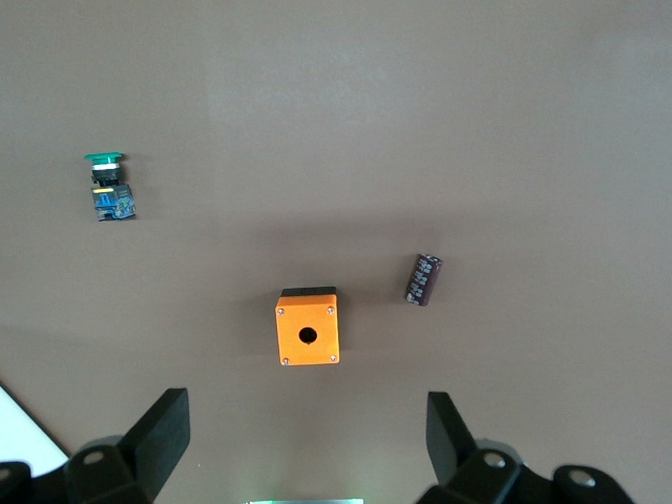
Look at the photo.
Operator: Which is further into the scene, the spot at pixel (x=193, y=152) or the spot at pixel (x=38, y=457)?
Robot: The spot at pixel (x=38, y=457), by depth.
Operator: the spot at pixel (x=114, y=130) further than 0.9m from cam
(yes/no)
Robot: No.
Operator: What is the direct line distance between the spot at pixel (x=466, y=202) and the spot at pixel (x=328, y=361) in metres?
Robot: 0.262m or so.
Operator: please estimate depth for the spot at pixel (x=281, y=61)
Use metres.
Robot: Depth: 0.464m.
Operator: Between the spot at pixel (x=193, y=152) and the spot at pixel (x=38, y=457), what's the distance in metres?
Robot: roughly 0.502m
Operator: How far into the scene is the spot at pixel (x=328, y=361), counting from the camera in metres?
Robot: Roughly 0.495m from the viewpoint.
